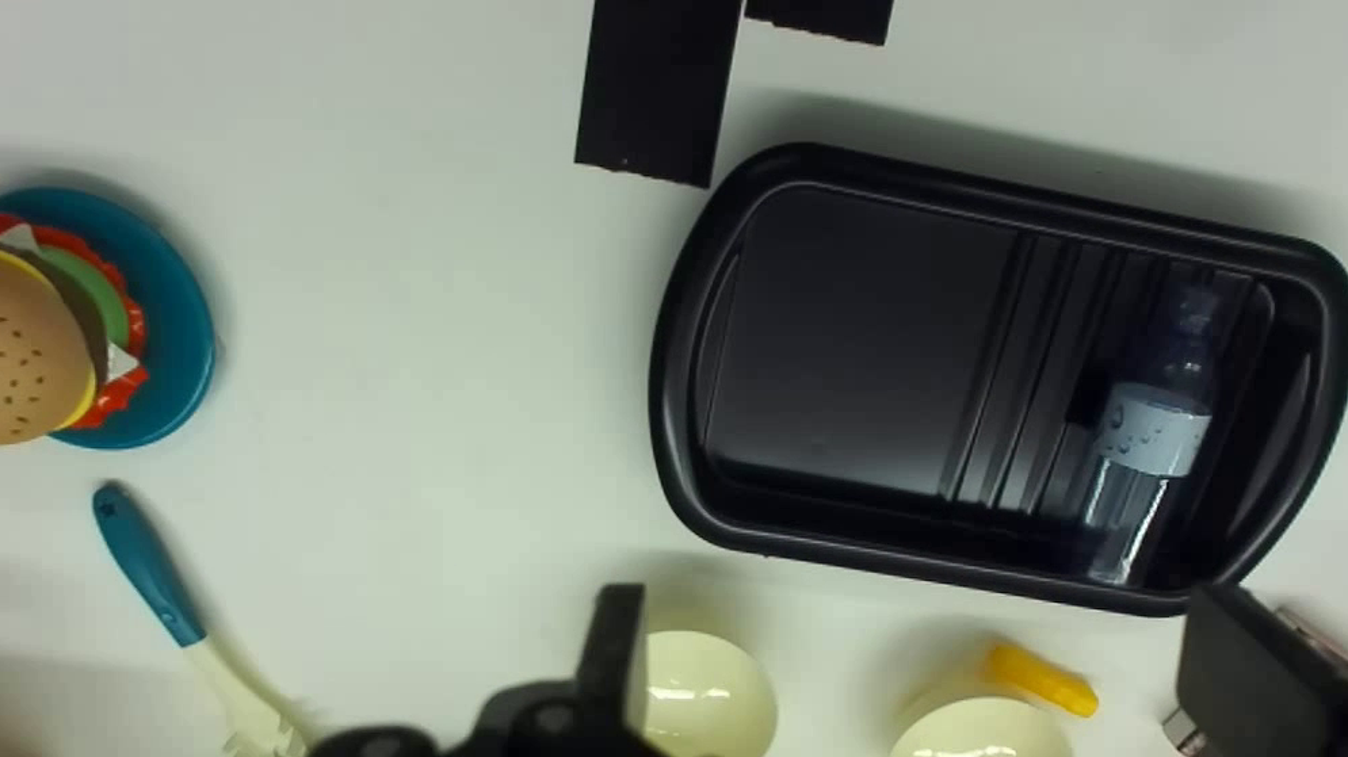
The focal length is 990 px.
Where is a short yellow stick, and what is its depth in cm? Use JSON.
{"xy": [1041, 679], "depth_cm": 43.3}
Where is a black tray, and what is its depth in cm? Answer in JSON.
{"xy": [855, 337], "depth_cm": 37.2}
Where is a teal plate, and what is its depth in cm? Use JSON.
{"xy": [186, 331], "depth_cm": 36.5}
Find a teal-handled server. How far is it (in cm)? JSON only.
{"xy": [146, 562], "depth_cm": 40.5}
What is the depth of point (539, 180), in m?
0.357
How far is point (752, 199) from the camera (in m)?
0.340
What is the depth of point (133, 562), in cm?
40.4
